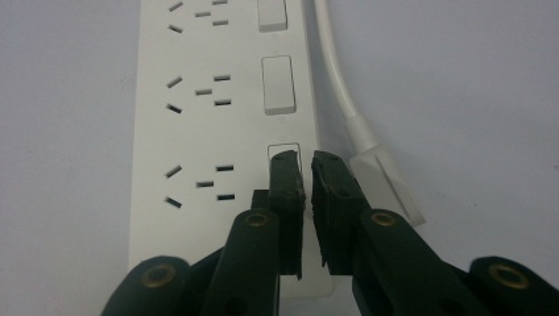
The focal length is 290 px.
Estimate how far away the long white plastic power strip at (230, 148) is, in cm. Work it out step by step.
Real size ~ 8.3 cm
Endpoints: (135, 148), (317, 148)
Size in pixels = 317 - 135 = 182 px
Distance from the camera = focal length * real size / size in pixels = 290 * 8.3 / 182 = 13.2 cm
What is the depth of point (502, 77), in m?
0.151
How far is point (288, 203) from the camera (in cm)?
7.4
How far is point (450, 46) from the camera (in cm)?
15.7
